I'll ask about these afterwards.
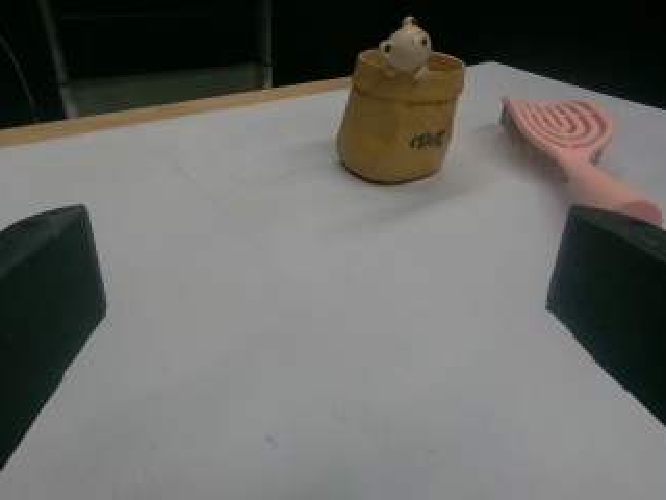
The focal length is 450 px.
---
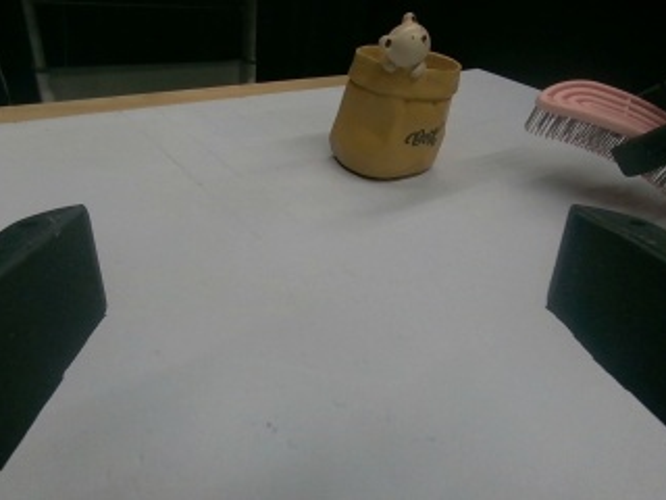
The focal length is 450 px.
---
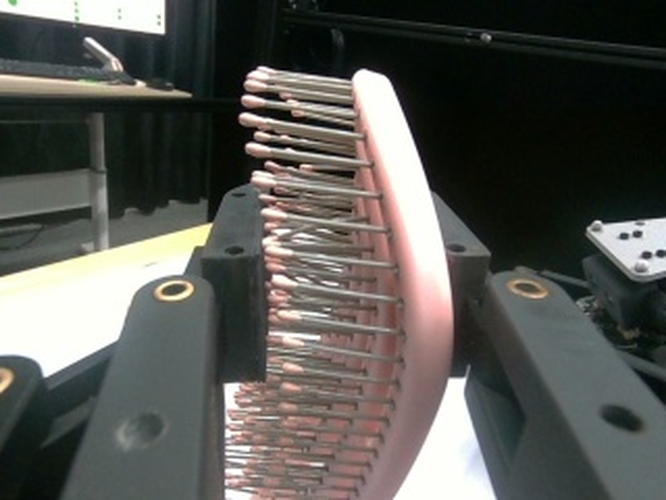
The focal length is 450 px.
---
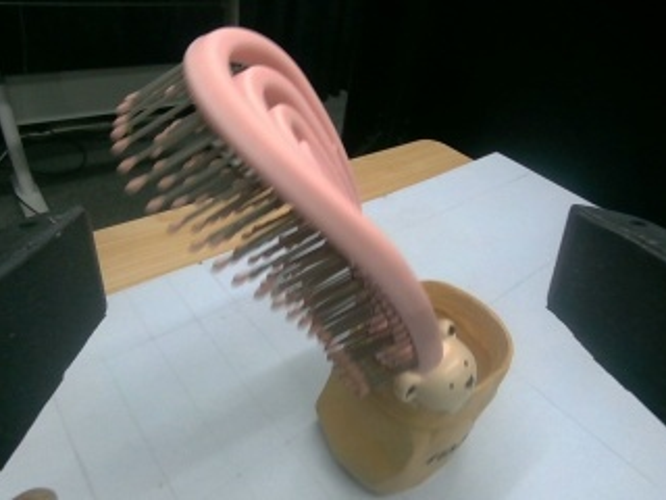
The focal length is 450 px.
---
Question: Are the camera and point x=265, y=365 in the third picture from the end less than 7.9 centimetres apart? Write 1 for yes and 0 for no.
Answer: 0

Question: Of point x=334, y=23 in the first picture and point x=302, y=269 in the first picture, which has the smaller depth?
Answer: Point x=302, y=269 in the first picture.

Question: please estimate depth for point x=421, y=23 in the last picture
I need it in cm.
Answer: 132.0 centimetres.

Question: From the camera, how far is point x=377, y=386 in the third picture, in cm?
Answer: 9.2 centimetres.

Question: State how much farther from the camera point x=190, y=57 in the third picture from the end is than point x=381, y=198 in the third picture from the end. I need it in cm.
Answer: 133.1 centimetres.

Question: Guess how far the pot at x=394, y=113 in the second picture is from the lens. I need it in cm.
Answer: 30.3 centimetres.

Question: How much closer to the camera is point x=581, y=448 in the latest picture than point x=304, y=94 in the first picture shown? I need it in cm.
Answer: 26.2 centimetres.

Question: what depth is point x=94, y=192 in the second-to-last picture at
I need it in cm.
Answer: 169.2 centimetres.

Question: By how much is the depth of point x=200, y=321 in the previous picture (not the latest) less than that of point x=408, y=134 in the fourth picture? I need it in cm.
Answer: 143.8 centimetres.

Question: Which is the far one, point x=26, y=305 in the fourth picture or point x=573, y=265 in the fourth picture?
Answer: Point x=573, y=265 in the fourth picture.

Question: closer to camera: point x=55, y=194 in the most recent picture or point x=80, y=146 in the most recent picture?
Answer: Point x=55, y=194 in the most recent picture.

